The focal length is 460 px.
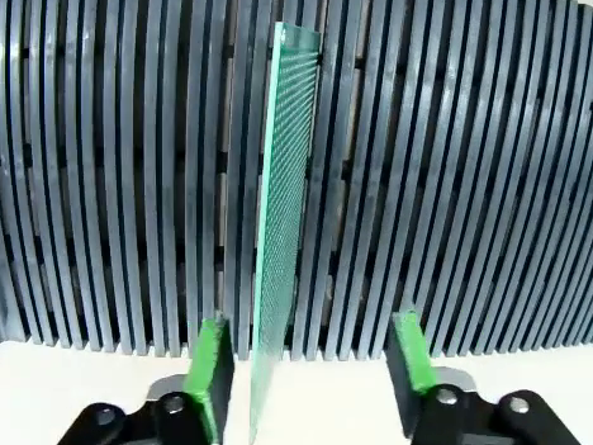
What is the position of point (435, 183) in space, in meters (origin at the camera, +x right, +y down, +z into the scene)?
(0.056, -0.016, 0.180)

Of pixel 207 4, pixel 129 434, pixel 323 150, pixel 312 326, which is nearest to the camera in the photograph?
pixel 129 434

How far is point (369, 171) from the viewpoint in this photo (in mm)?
177

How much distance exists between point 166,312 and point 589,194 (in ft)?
0.667

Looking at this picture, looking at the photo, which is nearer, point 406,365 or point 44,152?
point 406,365

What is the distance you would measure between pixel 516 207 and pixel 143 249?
0.535ft

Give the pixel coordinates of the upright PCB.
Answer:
(281,218)

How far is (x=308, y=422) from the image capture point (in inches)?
9.73

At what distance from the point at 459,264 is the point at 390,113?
7.6 cm

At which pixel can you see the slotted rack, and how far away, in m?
[478, 155], 0.176 m

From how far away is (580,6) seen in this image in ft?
0.512

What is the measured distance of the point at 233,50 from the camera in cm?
15.2

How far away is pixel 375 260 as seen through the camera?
0.192 m

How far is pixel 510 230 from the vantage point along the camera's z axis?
194 mm

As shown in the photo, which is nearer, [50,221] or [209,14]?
[209,14]

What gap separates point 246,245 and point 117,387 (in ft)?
0.412

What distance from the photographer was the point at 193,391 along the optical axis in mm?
113

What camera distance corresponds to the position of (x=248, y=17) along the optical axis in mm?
147

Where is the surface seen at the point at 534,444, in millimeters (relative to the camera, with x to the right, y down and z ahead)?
(53, 51, 86)
